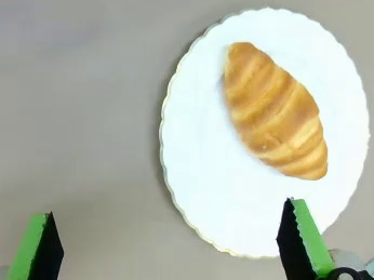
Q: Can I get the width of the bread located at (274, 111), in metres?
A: ~0.071 metres
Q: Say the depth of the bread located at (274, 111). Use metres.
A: ~0.298 metres
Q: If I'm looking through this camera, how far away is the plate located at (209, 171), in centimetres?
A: ~31.8 centimetres
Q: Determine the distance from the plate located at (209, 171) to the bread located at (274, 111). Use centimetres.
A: ~7.2 centimetres
